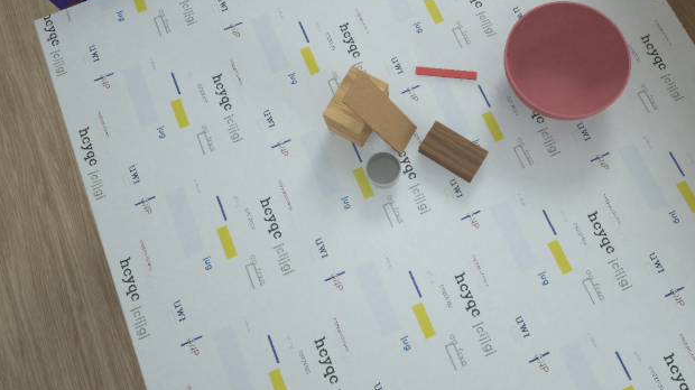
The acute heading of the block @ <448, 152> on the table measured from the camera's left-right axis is 34 degrees.
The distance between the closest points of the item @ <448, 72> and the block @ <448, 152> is 7 cm.
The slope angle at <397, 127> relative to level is 54 degrees.
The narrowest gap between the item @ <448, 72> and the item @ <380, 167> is 12 cm.
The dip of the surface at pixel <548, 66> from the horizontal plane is 0 degrees.
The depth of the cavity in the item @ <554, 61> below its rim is 6 cm.
